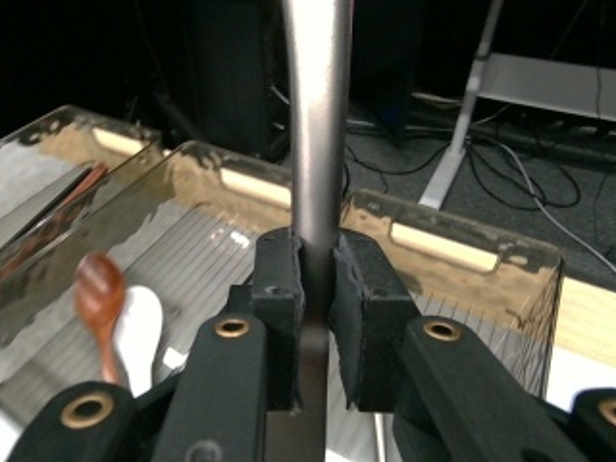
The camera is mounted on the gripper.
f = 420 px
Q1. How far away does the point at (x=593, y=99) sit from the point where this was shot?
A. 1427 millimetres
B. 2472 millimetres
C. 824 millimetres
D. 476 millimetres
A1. A

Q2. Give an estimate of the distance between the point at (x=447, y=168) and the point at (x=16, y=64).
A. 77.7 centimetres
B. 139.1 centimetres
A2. B

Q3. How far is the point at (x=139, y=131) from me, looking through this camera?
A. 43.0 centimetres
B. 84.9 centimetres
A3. A

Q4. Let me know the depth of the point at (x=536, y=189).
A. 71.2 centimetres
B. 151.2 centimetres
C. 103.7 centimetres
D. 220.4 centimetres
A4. B

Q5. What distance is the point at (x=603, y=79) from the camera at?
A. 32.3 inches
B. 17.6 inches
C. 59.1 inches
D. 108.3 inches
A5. C

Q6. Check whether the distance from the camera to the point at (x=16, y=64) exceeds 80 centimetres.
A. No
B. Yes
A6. B

